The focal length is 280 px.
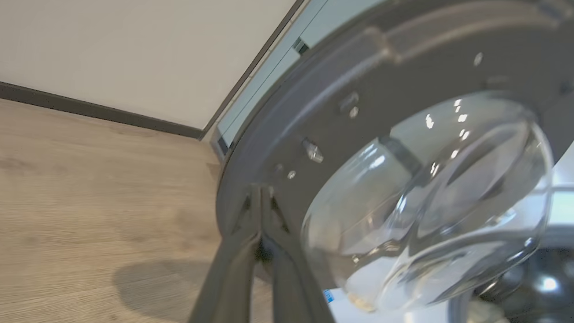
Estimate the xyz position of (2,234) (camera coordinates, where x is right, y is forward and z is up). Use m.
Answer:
(-0.528, 0.469, -0.137)

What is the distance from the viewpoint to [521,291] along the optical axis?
512 mm

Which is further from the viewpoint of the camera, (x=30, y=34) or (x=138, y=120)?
(x=138, y=120)

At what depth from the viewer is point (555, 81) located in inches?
10.05

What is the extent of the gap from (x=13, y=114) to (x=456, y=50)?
974 mm

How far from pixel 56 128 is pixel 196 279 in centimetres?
57.3

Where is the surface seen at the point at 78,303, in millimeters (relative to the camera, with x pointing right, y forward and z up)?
(-372, 472, -255)

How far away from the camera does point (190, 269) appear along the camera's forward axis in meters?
0.662

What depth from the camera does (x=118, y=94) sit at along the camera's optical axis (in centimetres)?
90.9

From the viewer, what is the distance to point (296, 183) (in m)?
0.247

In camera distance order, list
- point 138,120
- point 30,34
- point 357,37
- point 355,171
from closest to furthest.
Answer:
point 357,37 → point 355,171 → point 30,34 → point 138,120

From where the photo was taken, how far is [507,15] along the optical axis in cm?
21.3

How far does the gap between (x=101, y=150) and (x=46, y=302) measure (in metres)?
0.441

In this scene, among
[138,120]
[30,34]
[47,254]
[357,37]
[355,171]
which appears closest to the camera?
[357,37]

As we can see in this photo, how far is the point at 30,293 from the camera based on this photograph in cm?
43.5

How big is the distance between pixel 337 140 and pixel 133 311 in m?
0.537

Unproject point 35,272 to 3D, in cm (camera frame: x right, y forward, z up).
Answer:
(-44.8, 46.1, -20.1)

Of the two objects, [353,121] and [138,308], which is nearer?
[353,121]

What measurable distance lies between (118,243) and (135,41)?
608 mm

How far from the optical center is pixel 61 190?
0.604 meters

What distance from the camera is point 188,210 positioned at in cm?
79.6

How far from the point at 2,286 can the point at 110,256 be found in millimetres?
183

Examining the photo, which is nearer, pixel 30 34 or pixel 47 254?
pixel 47 254
